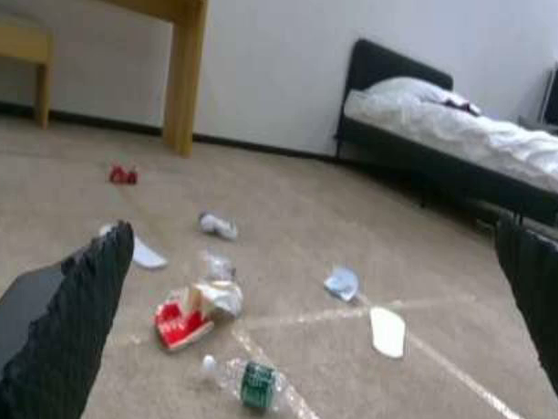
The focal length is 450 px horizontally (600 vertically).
length the bottle at (257, 383) please
(Unit: inches) No need to be exact. Write numbers in words. seven inches
